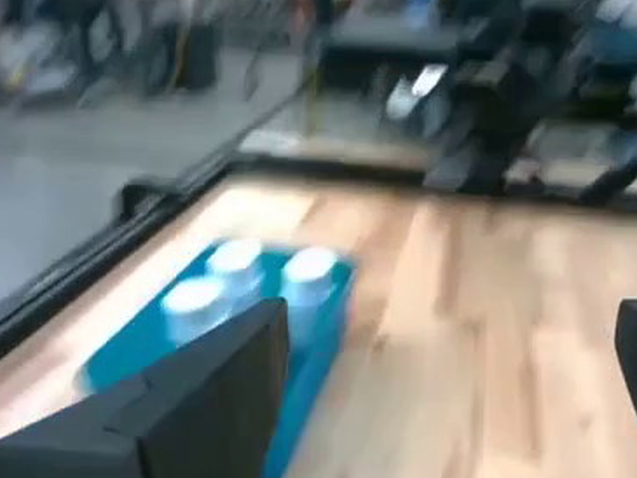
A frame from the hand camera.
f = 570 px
Q: Order the spot at 96,156 and the spot at 358,86 by distance to the camera: which is closest?
A: the spot at 358,86
Q: Depth of the spot at 304,450 from the viewer?
A: 39.4 centimetres
Q: The spot at 292,279 and the spot at 81,161: which is further from the camera?
A: the spot at 81,161
